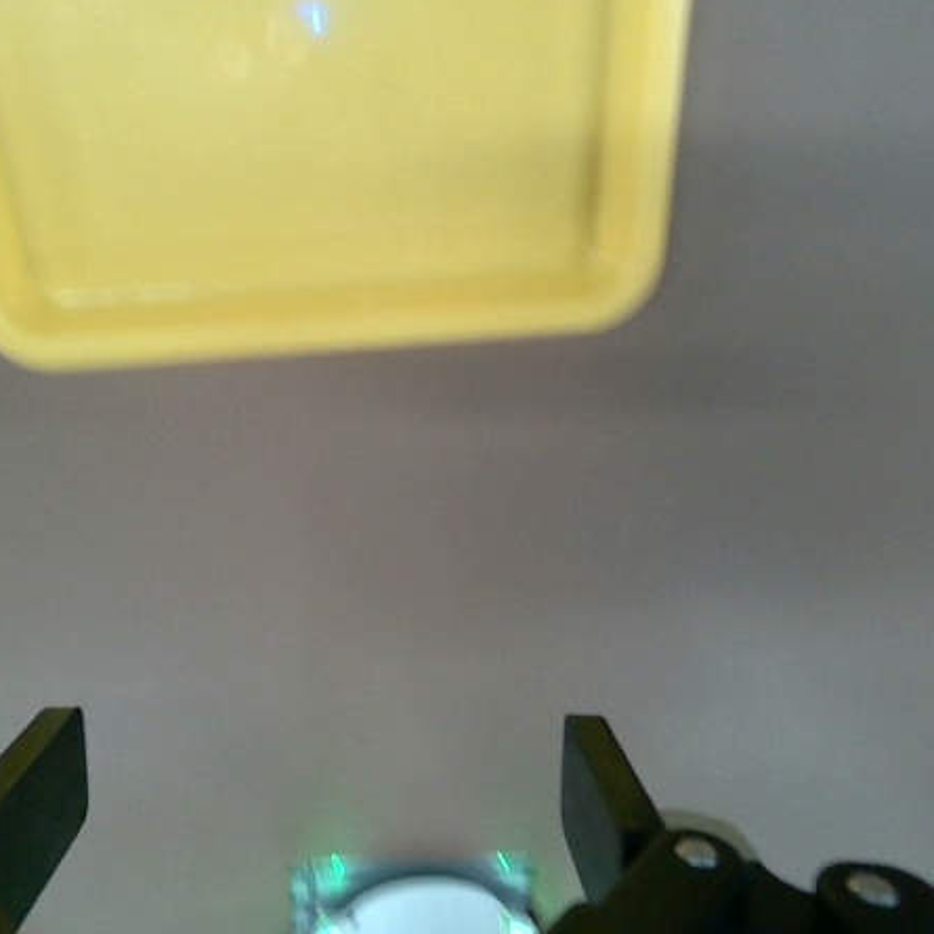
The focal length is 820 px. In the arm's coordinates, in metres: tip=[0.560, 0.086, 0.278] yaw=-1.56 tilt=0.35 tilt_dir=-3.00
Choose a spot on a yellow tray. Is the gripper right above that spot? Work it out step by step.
Yellow tray: at (276, 135)
Going straight down, the gripper lands at: (329, 311)
Error right in the picture ~ -0.022 m
Error up in the picture ~ 0.083 m
Picture right, in the arm's axes = (cos(yaw), sin(yaw)) = (cos(-1.56), sin(-1.56)) = (0.011, -1.000)
Picture up, in the arm's axes = (-sin(yaw), cos(yaw)) = (1.000, 0.011)
Move = error right * picture right + error up * picture up = -0.022 * (0.011, -1.000) + 0.083 * (1.000, 0.011) = (0.083, 0.023) m
New position = tip + move = (0.560, 0.086) + (0.083, 0.023) = (0.643, 0.109) m
Length of the move = sqrt(0.083**2 + 0.023**2) = 0.086 m
Lined up (within 0.02 m)? 0.086 >= 0.02, so no
